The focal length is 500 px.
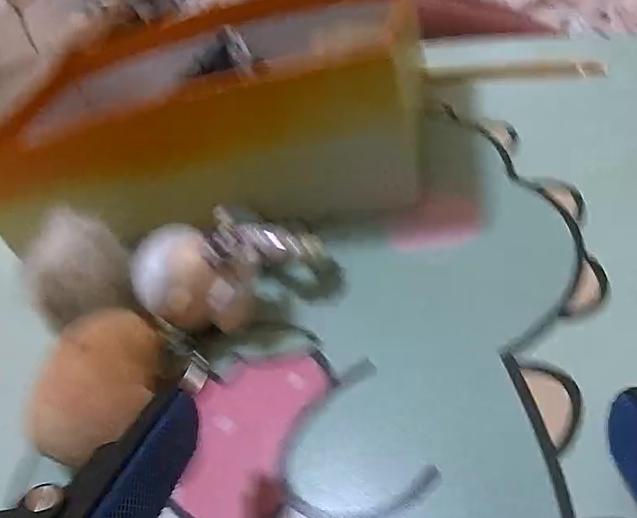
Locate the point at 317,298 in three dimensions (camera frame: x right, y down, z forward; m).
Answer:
(0.000, 0.013, 0.167)

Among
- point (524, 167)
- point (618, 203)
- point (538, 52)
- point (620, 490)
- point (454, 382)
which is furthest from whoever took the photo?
point (538, 52)

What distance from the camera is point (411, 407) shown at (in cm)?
12.8

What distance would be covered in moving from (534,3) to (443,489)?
24.18 inches

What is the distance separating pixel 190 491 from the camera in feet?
0.425

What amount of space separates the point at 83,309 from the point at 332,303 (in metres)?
0.092

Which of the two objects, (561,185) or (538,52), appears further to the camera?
(538,52)

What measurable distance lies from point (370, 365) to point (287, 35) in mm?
196

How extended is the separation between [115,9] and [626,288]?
1.475 metres

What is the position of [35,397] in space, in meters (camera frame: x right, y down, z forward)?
(-0.090, 0.042, 0.134)

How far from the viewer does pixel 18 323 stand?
0.215 metres

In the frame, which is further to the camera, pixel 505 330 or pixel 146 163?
pixel 146 163

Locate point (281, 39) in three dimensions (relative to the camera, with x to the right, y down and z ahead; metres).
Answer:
(-0.024, -0.122, 0.260)

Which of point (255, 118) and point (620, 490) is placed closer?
point (620, 490)

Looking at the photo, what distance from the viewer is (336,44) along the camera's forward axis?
0.225 meters

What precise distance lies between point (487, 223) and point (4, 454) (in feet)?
0.684

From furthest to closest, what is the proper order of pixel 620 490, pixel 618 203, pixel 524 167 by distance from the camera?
pixel 524 167 → pixel 618 203 → pixel 620 490

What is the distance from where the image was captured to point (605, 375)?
114 millimetres

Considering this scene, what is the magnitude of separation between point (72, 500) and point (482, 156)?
0.612 feet

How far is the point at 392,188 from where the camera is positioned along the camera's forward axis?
0.581 feet

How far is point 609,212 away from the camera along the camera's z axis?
0.153 metres

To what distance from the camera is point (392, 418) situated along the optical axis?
5.05 inches

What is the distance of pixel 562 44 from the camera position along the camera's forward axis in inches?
9.84
